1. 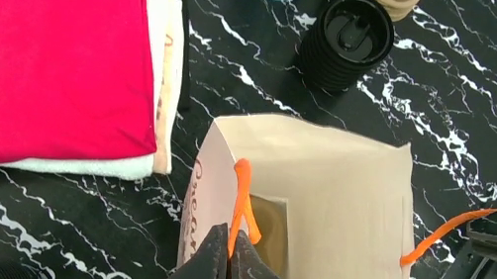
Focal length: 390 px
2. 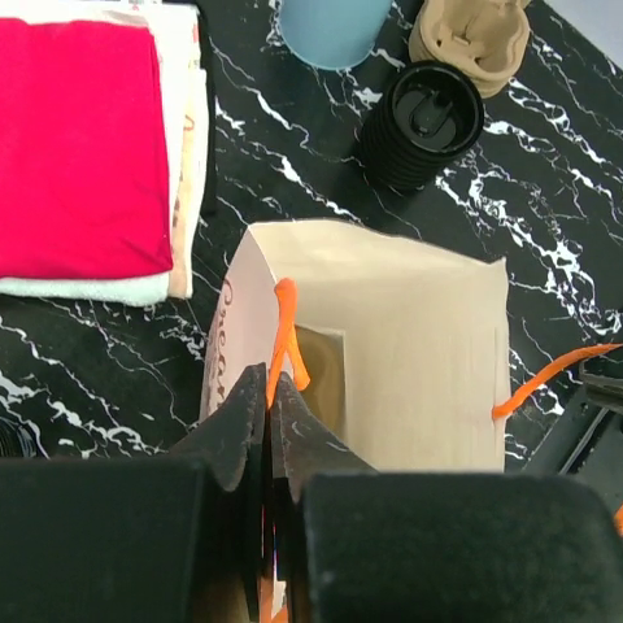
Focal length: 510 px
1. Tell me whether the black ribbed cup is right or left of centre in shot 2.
right
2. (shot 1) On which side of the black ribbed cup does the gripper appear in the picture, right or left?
left
